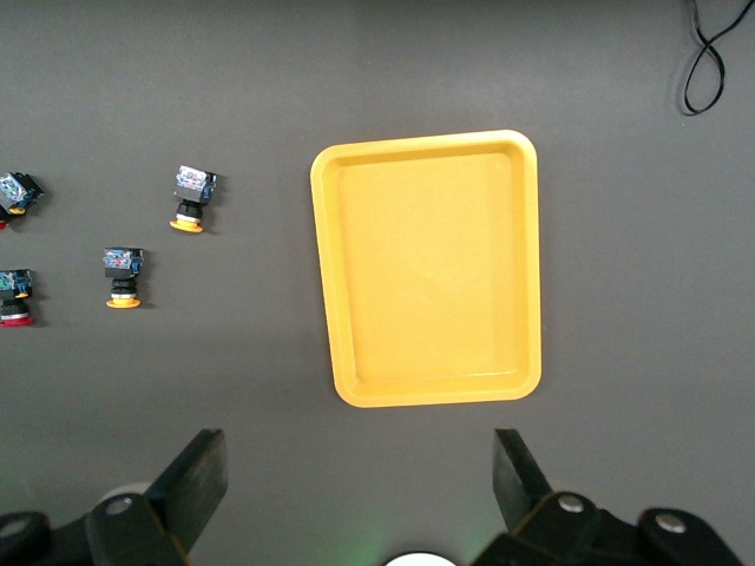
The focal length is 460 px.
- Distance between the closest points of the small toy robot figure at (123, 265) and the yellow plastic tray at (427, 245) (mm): 246
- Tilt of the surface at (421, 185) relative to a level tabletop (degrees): 0
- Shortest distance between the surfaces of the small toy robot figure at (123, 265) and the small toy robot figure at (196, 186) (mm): 66
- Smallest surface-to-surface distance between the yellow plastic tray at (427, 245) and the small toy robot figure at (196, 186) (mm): 133
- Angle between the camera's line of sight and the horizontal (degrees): 78
